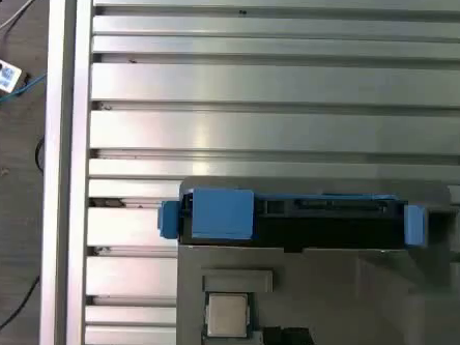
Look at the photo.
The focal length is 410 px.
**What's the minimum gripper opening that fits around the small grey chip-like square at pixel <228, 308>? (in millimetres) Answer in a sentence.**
The estimated width of the small grey chip-like square at pixel <228, 308> is 31 millimetres.

